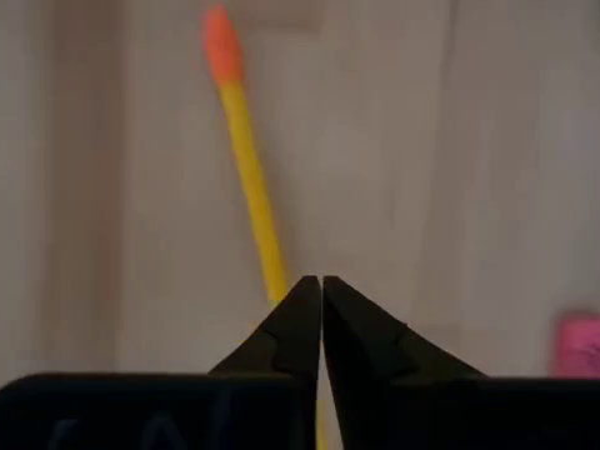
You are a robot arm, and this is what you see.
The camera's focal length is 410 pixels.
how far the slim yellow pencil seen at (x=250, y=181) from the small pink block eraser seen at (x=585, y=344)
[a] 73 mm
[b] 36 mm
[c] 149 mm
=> c
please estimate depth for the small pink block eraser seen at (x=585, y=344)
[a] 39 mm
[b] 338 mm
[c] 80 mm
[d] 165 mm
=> d
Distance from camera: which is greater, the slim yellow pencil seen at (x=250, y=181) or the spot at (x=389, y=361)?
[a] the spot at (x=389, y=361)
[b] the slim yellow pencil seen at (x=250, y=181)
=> b
